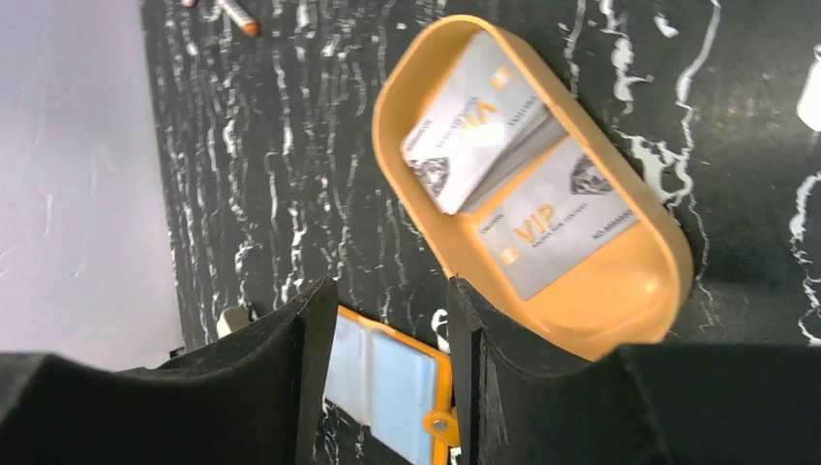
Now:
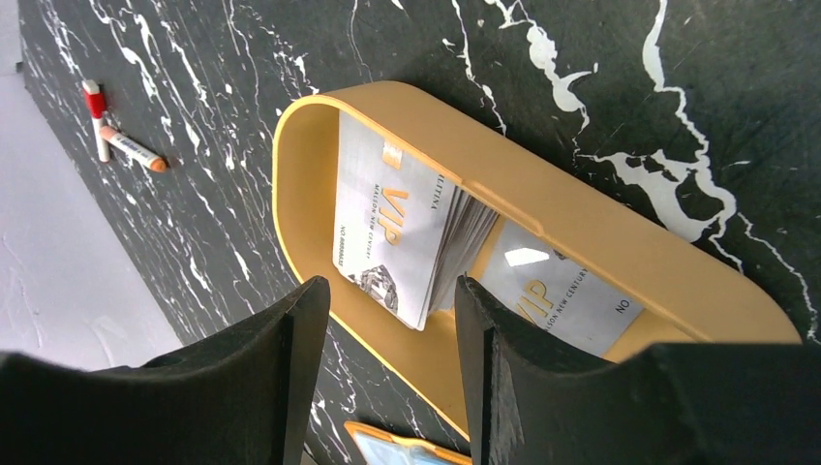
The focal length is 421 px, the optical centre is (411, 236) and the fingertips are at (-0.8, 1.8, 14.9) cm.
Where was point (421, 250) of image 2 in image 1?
[484, 152]
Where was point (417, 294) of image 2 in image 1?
[463, 185]
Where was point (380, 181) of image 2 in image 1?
[479, 95]
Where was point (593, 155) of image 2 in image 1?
[623, 133]
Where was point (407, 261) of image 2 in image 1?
[468, 157]
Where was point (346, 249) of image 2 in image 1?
[420, 139]
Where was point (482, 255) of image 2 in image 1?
[522, 174]
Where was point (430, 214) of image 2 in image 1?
[505, 128]
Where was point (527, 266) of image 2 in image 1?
[546, 193]
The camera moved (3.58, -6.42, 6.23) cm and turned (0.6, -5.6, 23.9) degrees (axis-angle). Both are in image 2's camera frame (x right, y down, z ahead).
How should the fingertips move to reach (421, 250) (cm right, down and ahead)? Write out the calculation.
Match in image 1: (484, 152)
Lens distortion: small
Without the rotation = (484, 152) rotated by (-0.6, 5.6, -23.9) degrees = (485, 124)
Shift in y = 124 − 250 = -126 px
Pixels from centre = 124 − 236 = -112 px
Depth = (focal length × move down − pixels from centre × move ahead) ÷ shift = (421 × (-6.42) − (-112) × 6.23) ÷ (-126) = (-2702.82 − (-697.76)) ÷ (-126) = -2005.06 ÷ (-126) = 15.9 cm
Right of the camera = (x − centre x) × depth ÷ focal length = (421 − 411) × 15.9 ÷ 421 = 0.4 cm
Down from the camera = (y − centre y) × depth ÷ focal length = (250 − 236) × 15.9 ÷ 421 = 0.5 cm
From the fingertips = (right, down, depth) − fingertips = (0.4, 0.5, 15.9) − (-0.8, 1.8, 14.9) = (1.2, -1.3, 1.0) cm
Between the fingers? no
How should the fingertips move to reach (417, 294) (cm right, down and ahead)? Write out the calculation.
Match in image 1: (463, 185)
Lens distortion: small
Without the rotation = (463, 185) rotated by (-0.6, 5.6, -23.9) degrees = (479, 163)
Shift in y = 163 − 294 = -131 px
Pixels from centre = 163 − 236 = -73 px
Depth = (focal length × move down − pixels from centre × move ahead) ÷ shift = (421 × (-6.42) − (-73) × 6.23) ÷ (-131) = (-2702.82 − (-454.79)) ÷ (-131) = -2248.03 ÷ (-131) = 17.2 cm
Right of the camera = (x − centre x) × depth ÷ focal length = (417 − 411) × 17.2 ÷ 421 = 0.2 cm
Down from the camera = (y − centre y) × depth ÷ focal length = (294 − 236) × 17.2 ÷ 421 = 2.4 cm
From the fingertips = (right, down, depth) − fingertips = (0.2, 2.4, 17.2) − (-0.8, 1.8, 14.9) = (1.0, 0.6, 2.3) cm
Between the fingers? no
